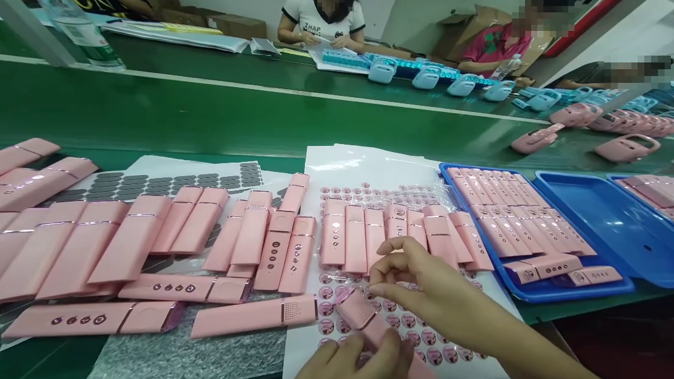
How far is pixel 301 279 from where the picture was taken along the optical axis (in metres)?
0.237

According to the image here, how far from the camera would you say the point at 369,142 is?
69.97 inches

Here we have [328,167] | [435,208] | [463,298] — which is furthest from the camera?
[328,167]

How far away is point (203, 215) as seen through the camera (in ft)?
0.883

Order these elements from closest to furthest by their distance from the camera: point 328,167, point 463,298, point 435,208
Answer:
point 463,298 < point 435,208 < point 328,167

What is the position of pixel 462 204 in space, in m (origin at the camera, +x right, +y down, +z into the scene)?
(0.240, 0.036, 0.370)

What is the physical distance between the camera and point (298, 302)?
0.711 ft

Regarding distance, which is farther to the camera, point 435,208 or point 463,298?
point 435,208

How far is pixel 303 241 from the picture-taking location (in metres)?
0.265

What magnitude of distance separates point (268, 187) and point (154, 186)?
17.1 centimetres

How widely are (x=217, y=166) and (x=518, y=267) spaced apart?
1.777 feet

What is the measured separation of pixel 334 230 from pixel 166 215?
22.0 centimetres

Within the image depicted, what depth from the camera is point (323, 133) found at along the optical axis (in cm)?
138.8

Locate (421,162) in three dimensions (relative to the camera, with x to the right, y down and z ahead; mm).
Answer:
(202, -86, 453)

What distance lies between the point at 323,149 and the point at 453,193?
30.0 centimetres

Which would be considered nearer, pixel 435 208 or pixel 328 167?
pixel 435 208

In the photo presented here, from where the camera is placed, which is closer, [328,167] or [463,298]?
[463,298]

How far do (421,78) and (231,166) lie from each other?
3.235 feet

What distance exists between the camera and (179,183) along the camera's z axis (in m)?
0.317

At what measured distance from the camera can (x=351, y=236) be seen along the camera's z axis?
10.85 inches

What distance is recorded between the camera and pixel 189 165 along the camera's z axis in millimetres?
340

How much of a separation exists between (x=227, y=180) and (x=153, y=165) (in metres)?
0.129

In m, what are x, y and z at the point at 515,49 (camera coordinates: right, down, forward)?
(1.165, -1.211, 1.168)
